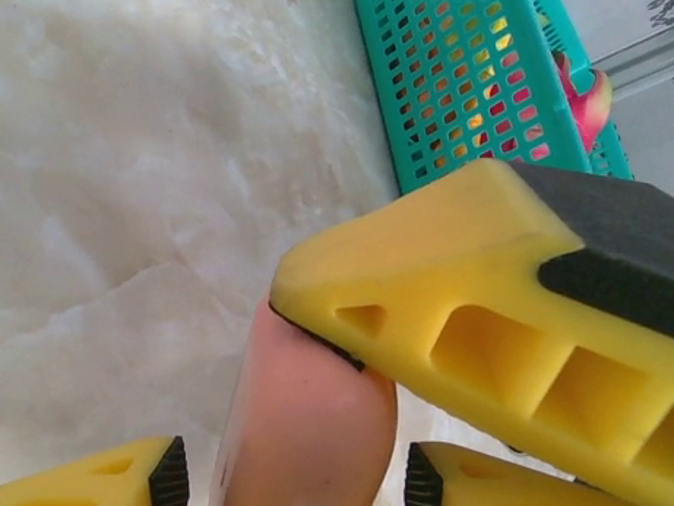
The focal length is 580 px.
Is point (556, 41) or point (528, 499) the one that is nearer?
point (528, 499)

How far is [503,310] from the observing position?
65mm

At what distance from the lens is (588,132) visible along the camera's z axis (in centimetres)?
39.1

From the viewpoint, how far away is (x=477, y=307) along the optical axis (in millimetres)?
75

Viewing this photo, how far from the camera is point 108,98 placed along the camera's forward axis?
179mm

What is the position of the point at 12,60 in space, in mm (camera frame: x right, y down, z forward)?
(-90, -54, 153)

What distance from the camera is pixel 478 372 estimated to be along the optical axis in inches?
2.85

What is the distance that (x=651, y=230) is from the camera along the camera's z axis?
0.243 ft

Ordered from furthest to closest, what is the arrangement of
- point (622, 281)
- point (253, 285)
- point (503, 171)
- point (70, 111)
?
point (253, 285), point (70, 111), point (503, 171), point (622, 281)

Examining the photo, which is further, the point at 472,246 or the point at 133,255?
the point at 133,255

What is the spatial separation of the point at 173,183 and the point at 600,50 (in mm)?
567

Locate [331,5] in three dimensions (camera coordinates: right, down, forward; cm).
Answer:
(-0.4, -15.5, 36.0)

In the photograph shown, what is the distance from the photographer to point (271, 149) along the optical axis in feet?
0.820

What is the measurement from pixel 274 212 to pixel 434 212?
0.163 metres

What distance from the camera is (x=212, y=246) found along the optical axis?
0.199m

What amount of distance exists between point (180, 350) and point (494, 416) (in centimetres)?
12.2

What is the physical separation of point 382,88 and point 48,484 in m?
0.330

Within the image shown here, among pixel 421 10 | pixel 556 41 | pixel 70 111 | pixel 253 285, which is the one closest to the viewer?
pixel 70 111

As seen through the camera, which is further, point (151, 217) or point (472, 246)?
point (151, 217)

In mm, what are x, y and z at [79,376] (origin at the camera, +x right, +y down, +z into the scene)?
(-65, 31, 141)

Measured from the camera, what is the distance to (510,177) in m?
0.082

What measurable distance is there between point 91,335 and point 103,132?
65 mm

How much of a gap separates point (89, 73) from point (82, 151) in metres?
0.029
